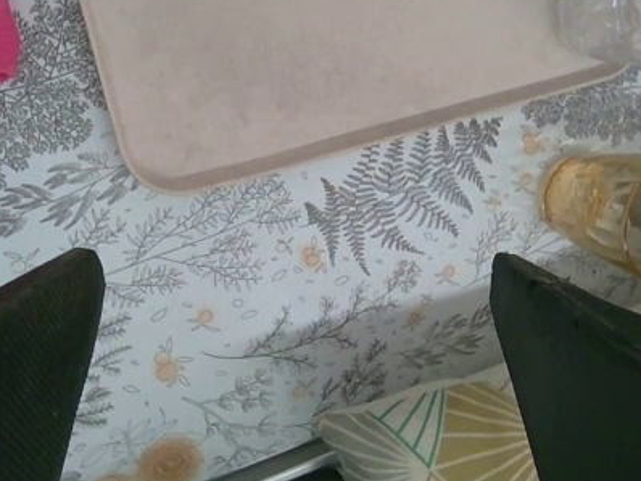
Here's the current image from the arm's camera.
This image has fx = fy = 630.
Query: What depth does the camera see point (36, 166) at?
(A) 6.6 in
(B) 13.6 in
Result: (B) 13.6 in
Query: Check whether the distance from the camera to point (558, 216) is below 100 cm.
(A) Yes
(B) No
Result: (A) Yes
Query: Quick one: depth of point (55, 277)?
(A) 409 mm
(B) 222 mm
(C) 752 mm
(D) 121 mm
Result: (D) 121 mm
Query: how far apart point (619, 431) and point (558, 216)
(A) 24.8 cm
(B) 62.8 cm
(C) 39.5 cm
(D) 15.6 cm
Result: (C) 39.5 cm
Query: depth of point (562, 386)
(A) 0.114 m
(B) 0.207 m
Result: (A) 0.114 m
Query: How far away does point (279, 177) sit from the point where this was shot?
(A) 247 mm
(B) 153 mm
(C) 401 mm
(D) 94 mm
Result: (C) 401 mm
